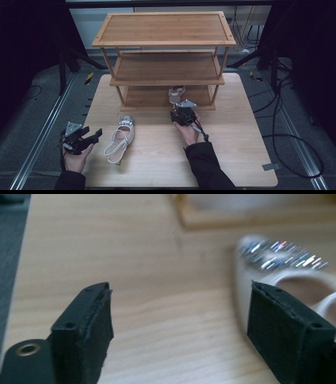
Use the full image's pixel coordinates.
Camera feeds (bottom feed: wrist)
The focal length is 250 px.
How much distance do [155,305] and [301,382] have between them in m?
0.136

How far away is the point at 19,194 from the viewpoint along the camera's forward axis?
1.268 m

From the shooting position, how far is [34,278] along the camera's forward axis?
8.02 inches

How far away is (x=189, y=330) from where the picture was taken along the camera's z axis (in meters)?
0.191

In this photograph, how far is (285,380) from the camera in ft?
0.259

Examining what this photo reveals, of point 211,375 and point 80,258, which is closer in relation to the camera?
point 211,375

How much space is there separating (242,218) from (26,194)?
137.0 cm

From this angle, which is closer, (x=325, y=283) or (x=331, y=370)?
(x=331, y=370)

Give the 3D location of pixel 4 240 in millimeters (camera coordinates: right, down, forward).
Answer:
(-742, -220, 1089)

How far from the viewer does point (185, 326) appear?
0.630 feet

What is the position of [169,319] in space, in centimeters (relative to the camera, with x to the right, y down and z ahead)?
(0.1, 2.3, 19.5)

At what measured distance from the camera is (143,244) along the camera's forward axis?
0.245m

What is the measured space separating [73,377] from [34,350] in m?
0.014

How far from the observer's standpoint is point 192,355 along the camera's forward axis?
7.02 inches

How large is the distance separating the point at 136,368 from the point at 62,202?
0.680 ft

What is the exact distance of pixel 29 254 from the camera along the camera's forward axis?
220mm
